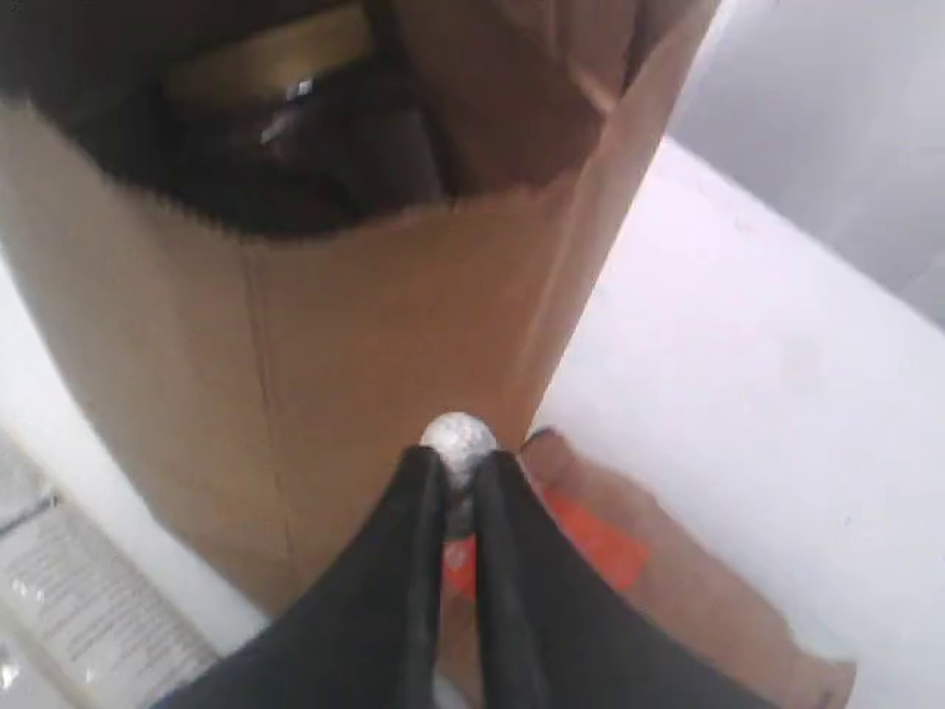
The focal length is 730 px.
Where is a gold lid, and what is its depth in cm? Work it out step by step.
Position in the image: (254, 70)
Endpoints: (170, 99), (369, 30)
Span in the image = √((369 - 170)² + (99 - 30)²) = 211 px
Actual span ≈ 8.8 cm
Distance = focal length × actual span / span in the image = 730 × 8.8 / 211 = 30.4 cm
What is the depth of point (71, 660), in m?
0.311
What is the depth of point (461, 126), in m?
0.327
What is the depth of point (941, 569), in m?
0.407
